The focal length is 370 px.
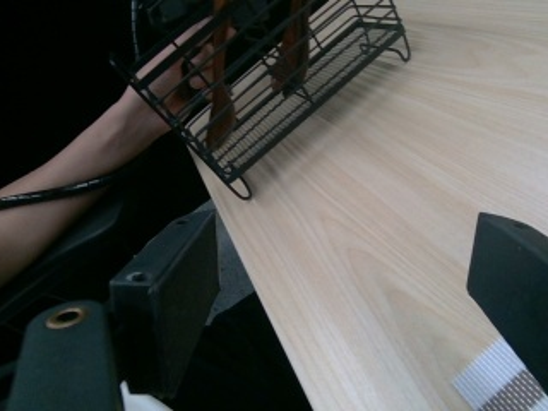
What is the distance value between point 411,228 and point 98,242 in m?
0.324

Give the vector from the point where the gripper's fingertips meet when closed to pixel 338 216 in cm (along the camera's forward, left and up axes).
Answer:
(14.9, -2.7, 0.1)

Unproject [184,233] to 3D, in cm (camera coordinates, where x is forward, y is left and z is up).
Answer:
(8.8, 2.0, -0.7)

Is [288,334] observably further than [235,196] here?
No

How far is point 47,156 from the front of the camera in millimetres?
1138

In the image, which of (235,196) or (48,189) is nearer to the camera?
(235,196)

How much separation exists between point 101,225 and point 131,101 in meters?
0.133

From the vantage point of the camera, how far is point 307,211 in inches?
11.12

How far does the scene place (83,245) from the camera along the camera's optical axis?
1.323 feet

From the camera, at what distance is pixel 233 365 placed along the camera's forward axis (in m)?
0.353

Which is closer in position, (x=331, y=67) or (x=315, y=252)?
(x=315, y=252)

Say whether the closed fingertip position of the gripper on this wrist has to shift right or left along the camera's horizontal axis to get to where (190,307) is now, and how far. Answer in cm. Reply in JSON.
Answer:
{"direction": "left", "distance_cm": 3.7}

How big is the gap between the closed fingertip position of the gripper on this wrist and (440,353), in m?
0.100

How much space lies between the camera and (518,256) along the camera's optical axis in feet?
0.250

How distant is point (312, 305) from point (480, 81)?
20.0 cm

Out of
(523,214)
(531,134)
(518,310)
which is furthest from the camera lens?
(531,134)

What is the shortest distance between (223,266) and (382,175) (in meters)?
1.210

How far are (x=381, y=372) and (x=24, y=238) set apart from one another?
389 mm

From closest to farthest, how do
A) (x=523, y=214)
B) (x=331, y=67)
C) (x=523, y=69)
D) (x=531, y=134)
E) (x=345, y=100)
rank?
(x=523, y=214) < (x=531, y=134) < (x=523, y=69) < (x=345, y=100) < (x=331, y=67)

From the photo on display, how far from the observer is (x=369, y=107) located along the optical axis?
32.0 cm

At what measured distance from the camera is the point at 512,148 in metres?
0.208

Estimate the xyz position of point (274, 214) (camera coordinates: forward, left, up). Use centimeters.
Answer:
(30.3, -0.2, -0.8)

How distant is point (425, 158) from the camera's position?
244mm

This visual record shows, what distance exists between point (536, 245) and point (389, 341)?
0.126 m

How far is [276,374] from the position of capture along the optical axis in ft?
1.106

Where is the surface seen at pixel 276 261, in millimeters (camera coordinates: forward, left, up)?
(269, -3, -40)

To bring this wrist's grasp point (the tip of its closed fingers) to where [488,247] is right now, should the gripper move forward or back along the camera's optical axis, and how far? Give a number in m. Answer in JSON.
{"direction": "back", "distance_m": 0.023}
